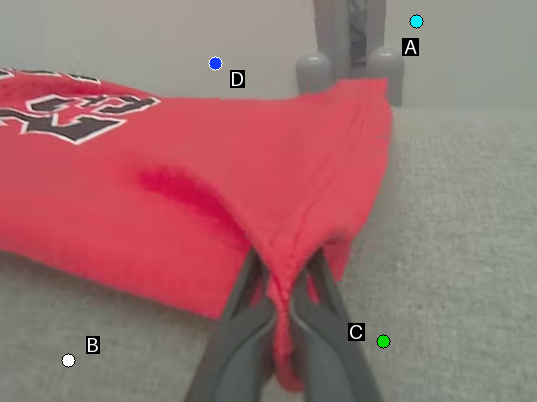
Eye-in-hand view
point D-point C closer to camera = point C
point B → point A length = 16.4 in
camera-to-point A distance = 17.0 in
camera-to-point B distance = 5.9 in
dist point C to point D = 16.8 in
